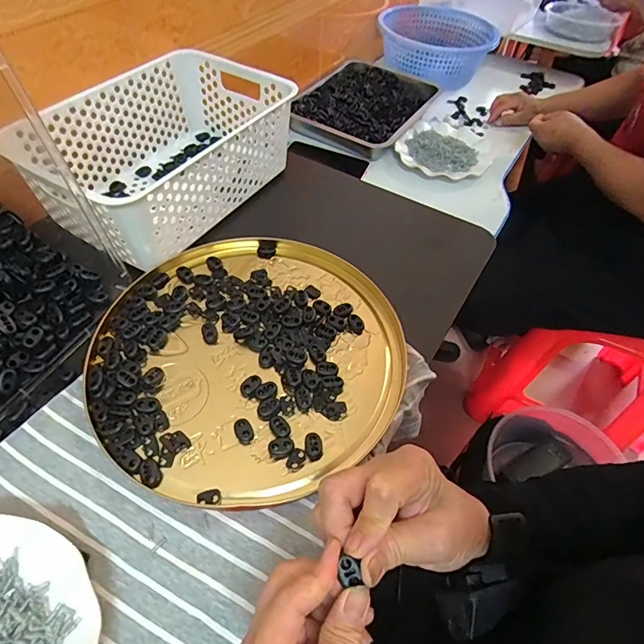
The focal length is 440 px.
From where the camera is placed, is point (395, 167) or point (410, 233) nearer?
point (410, 233)

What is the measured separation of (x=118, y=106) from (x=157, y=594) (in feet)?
1.84

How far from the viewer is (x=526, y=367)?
105.5cm

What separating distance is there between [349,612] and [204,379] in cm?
23.9

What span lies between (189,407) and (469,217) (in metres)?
0.66

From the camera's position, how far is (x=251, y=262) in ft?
1.67

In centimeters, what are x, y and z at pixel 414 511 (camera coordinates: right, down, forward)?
(5.9, 12.0, 27.5)

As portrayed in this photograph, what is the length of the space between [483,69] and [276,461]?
43.79 inches

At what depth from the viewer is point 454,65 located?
1.01 m

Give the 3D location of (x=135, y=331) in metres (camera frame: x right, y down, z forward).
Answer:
(-0.186, 0.010, 0.436)

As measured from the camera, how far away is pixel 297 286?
0.49 metres

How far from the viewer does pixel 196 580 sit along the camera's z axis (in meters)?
0.31

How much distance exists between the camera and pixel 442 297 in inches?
24.73

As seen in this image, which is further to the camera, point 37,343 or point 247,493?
point 37,343

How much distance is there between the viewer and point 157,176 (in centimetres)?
62.0

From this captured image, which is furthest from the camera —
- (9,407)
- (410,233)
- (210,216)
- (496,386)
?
(496,386)

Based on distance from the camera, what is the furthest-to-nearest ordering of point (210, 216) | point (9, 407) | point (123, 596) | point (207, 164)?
point (210, 216)
point (207, 164)
point (9, 407)
point (123, 596)

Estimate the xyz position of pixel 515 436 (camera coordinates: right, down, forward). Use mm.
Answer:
(368, 218, 829)

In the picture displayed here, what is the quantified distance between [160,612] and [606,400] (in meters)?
1.49

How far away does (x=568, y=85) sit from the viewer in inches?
44.82

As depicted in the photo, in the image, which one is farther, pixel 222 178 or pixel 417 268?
pixel 417 268

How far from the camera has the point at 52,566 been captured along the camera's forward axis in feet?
0.99

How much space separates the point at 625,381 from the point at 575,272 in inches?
30.16
